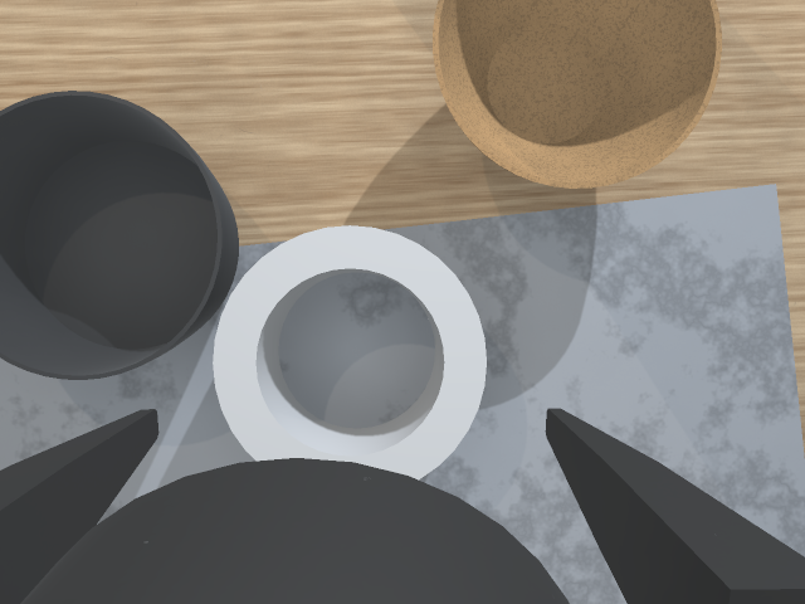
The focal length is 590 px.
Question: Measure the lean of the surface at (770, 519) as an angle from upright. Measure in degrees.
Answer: 90

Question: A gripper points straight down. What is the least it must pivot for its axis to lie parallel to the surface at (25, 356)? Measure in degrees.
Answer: 5

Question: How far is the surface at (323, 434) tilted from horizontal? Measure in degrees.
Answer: 90

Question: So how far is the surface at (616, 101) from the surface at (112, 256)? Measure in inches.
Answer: 9.8

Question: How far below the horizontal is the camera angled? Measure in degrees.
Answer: 88

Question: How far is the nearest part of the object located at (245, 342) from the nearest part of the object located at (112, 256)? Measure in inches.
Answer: 0.3

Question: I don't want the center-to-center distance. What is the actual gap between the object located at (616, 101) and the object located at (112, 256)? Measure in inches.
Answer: 3.8

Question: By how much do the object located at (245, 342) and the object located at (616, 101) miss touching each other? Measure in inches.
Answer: 1.7

